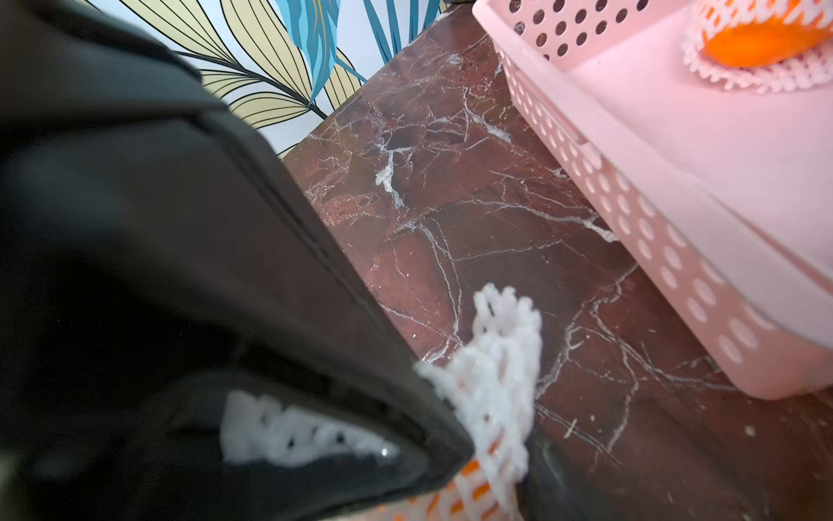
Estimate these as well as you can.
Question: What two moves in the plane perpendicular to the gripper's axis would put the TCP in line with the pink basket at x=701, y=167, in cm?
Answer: It's 15.8 cm right and 5.7 cm up.

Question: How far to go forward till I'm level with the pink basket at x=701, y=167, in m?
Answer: 0.101 m.

